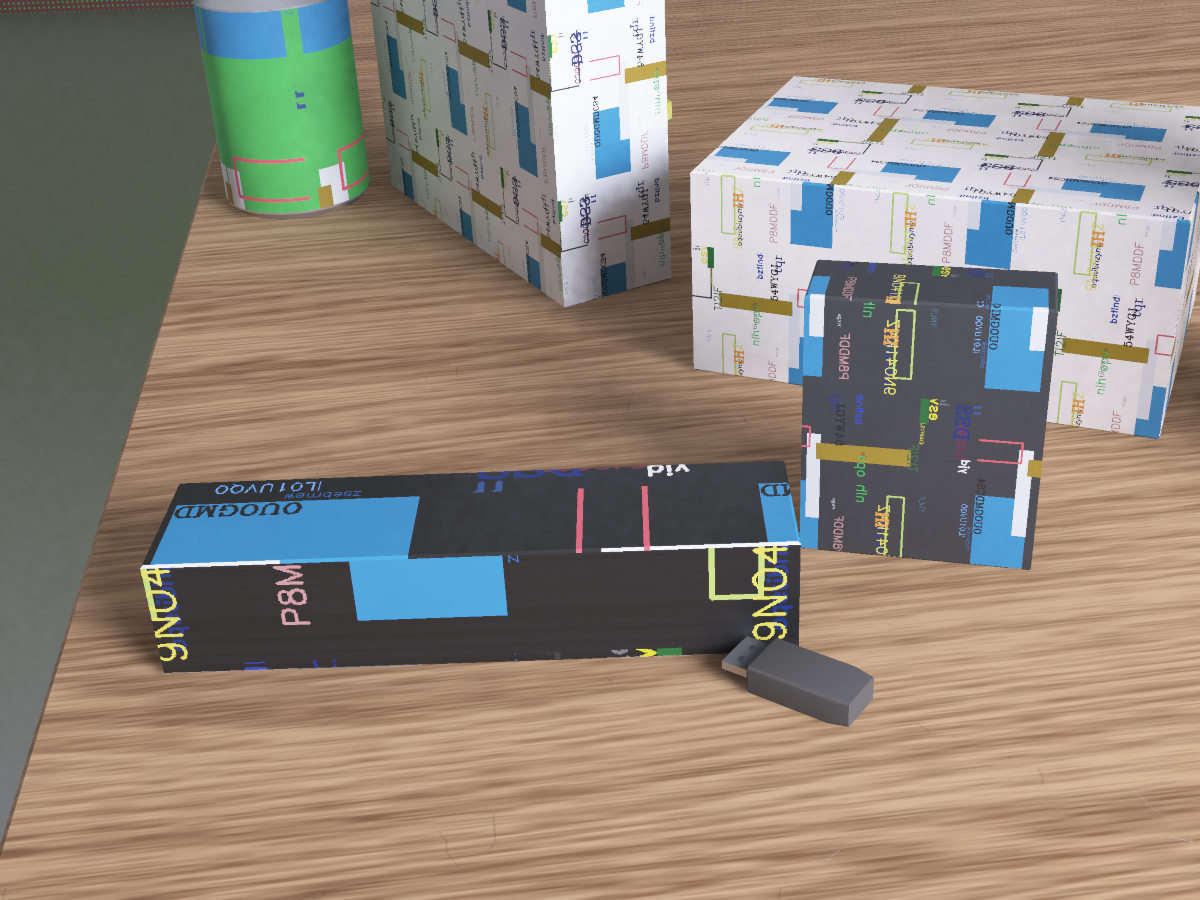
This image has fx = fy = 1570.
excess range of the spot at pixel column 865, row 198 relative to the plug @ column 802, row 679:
12.6 centimetres.
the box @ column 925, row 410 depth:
47.6 centimetres.
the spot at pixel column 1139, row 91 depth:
91.4 centimetres.
